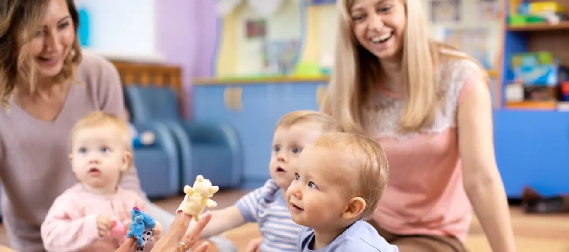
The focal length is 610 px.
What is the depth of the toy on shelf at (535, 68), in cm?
405.5
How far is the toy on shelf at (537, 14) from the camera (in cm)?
395.3
